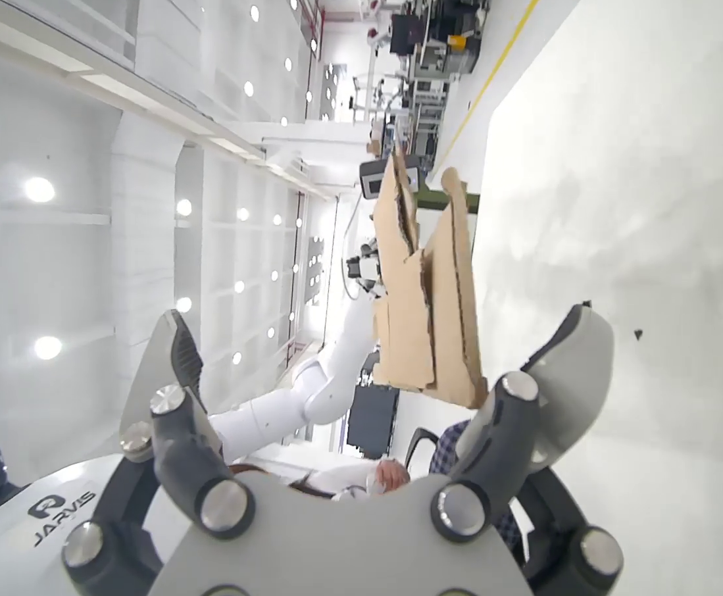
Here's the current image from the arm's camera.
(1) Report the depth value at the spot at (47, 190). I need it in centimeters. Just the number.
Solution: 313.2
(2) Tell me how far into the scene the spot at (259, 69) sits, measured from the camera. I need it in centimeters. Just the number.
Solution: 498.6
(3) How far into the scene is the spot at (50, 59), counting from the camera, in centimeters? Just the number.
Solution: 241.1
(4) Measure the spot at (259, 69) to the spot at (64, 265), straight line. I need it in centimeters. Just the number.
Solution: 418.2
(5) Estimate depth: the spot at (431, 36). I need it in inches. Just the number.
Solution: 101.8
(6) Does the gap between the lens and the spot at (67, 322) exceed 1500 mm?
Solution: yes
